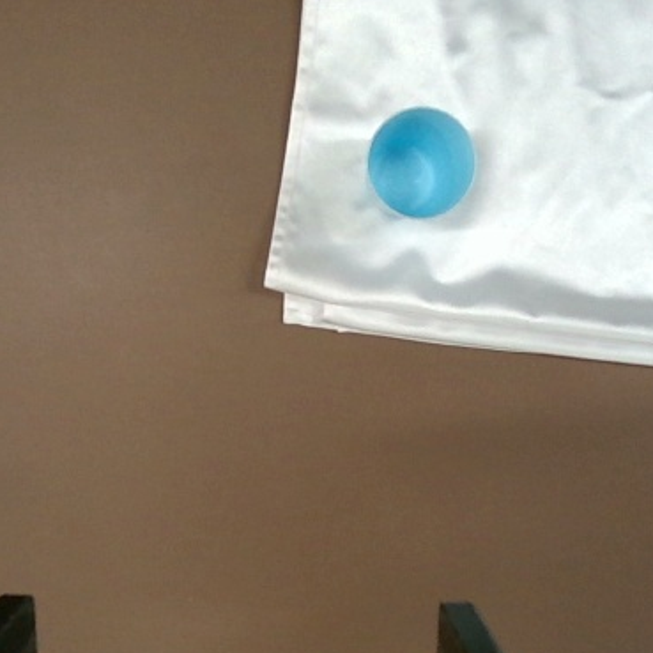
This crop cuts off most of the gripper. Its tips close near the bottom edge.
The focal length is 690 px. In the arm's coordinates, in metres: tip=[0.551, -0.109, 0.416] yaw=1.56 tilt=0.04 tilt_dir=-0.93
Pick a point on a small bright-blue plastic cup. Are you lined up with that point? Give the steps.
Small bright-blue plastic cup: pixel (423, 158)
Where the gripper would land: (284, 393)
Gap right in the picture ≈ 0.102 m
Gap up in the picture ≈ 0.173 m
Picture right, in the arm's axes = (cos(yaw), sin(yaw)) = (cos(1.56), sin(1.56)) = (0.011, 1.000)
Picture up, in the arm's axes = (-sin(yaw), cos(yaw)) = (-1.000, 0.011)
Move = gap right × picture right + gap up × picture up = 0.102 × (0.011, 1.000) + 0.173 × (-1.000, 0.011) = (-0.172, 0.104) m
Target = tip + move = (0.551, -0.109) + (-0.172, 0.104) = (0.379, -0.005) m
Length of the move = √((-0.172)² + 0.104²) = 0.201 m
Lined up (within 0.02 m)? 0.201 ≥ 0.02, so no
